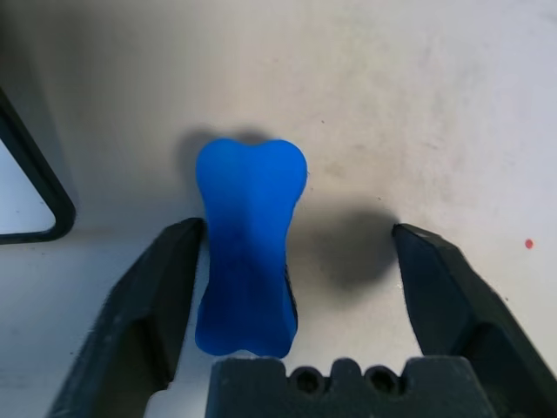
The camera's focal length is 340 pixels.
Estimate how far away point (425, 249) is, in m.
0.105
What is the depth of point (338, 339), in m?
0.139
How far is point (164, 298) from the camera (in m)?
0.087
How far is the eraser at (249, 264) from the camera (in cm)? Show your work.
True span ≈ 7.2 cm
Edges: (248, 351), (252, 145)
Span in pixels = √((252 − 248)² + (351 − 145)²) = 206 px
Distance from the camera = focal length × true span / span in pixels = 340 × 7.2 / 206 = 11.9 cm
